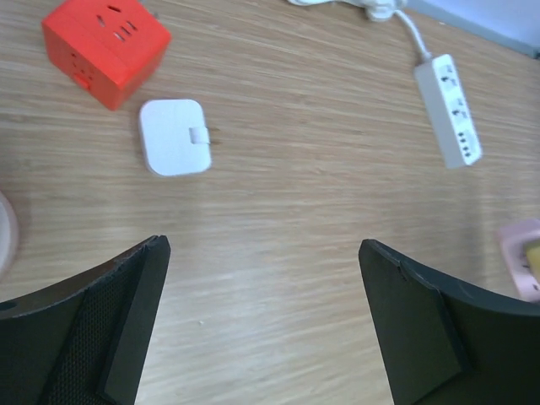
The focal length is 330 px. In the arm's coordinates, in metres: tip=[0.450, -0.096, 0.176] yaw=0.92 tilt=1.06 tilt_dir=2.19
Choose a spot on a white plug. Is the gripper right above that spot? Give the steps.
White plug: pixel (440, 84)
Where the gripper would land: (178, 242)
Gap right in the image ≈ 0.338 m
Gap up in the image ≈ 0.212 m
Image right, in the arm's axes = (cos(yaw), sin(yaw)) = (cos(0.92), sin(0.92)) = (0.606, 0.796)
Image up, in the arm's axes = (-sin(yaw), cos(yaw)) = (-0.796, 0.606)
Move = gap right × image right + gap up × image up = 0.338 × (0.606, 0.796) + 0.212 × (-0.796, 0.606) = (0.036, 0.398) m
Goal = tip + move = (0.450, -0.096) + (0.036, 0.398) = (0.486, 0.302) m
Distance to move = √(0.036² + 0.398²) = 0.400 m
Lined up (within 0.02 m)? 0.400 ≥ 0.02, so no
